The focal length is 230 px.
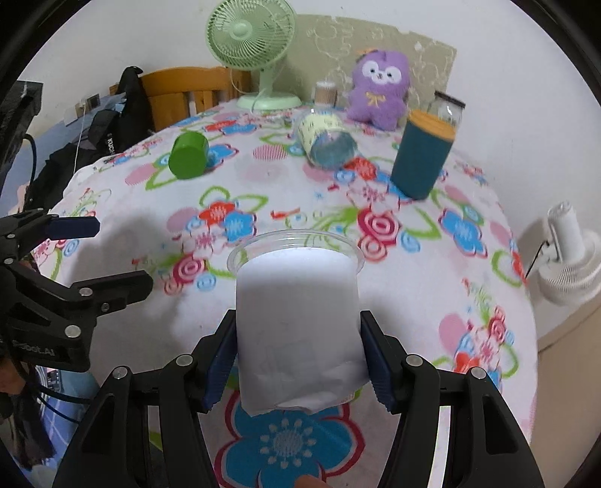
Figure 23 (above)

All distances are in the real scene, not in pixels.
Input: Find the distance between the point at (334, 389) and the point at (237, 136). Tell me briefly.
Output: Approximately 0.392 meters.
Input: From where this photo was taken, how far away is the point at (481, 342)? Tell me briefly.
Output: It's roughly 0.144 meters from the lens.
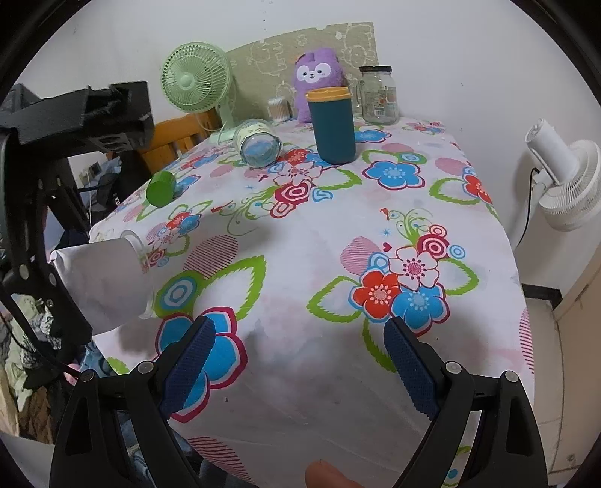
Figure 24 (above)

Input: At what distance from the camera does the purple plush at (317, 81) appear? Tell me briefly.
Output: 0.440 meters.
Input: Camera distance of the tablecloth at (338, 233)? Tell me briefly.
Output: Roughly 0.198 meters.
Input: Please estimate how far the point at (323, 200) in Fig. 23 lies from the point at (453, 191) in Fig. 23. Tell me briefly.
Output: Close to 0.236 meters.
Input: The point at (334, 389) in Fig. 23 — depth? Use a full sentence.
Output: The camera is 0.075 meters from the point at (334, 389) in Fig. 23.
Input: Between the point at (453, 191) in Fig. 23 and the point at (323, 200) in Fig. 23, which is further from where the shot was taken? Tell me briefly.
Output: The point at (453, 191) in Fig. 23 is further.
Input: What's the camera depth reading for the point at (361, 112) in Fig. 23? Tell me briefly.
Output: Around 0.435 meters.
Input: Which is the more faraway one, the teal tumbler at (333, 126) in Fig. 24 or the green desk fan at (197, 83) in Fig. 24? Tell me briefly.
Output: The green desk fan is farther.
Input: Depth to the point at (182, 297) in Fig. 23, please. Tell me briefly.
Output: Approximately 0.156 meters.
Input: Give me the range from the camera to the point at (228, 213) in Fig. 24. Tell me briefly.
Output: Roughly 0.260 meters.
